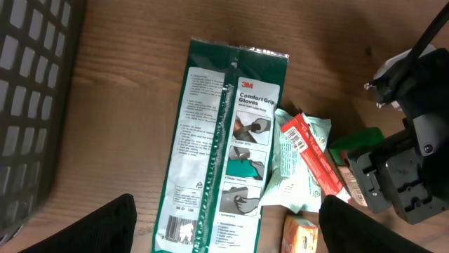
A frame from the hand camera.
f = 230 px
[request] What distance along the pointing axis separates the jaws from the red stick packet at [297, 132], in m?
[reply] 0.182 metres.
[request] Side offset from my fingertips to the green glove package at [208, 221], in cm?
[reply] 2.3 centimetres left.
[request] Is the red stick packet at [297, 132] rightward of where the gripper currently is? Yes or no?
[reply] Yes.
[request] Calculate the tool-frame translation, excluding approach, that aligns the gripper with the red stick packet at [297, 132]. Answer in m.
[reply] 0.088 metres right, 0.059 metres down.
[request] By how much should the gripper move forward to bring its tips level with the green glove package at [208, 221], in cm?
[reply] 13.5 centimetres.
